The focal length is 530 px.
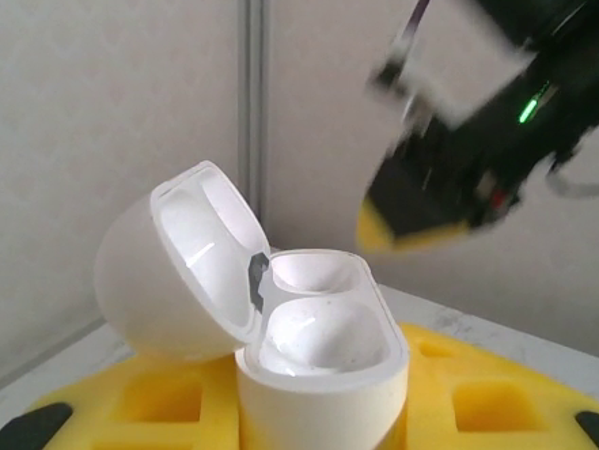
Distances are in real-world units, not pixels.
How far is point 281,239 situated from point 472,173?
2.121 feet

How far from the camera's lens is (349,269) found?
91mm

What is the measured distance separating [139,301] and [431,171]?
273mm

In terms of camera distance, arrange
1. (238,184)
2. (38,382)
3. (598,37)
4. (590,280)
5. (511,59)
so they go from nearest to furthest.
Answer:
(598,37), (38,382), (511,59), (590,280), (238,184)

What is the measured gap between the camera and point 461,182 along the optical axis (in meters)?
0.308

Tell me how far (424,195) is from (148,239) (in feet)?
0.874

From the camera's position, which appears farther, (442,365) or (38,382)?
(38,382)

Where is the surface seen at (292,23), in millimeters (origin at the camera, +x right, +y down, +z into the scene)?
(-10, -292, 752)

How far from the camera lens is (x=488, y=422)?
68 mm

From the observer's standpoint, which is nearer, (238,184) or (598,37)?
(598,37)

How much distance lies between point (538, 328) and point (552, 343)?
0.242 ft

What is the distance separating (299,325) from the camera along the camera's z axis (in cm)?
7.2

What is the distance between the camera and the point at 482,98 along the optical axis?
65.6 cm

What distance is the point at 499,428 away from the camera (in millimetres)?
68

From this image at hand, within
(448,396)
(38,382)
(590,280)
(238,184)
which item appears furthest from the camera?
(238,184)

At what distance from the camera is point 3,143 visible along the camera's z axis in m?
0.507

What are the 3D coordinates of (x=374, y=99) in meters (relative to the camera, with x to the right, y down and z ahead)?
(0.105, -0.176, 0.732)

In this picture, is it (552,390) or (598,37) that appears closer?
(552,390)

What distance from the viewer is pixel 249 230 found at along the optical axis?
9.6cm

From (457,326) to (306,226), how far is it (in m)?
0.304

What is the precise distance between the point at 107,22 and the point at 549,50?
45.8 centimetres

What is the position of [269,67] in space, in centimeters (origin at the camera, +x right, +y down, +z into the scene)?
(-4.6, -24.1, 79.7)

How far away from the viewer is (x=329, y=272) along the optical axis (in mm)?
92
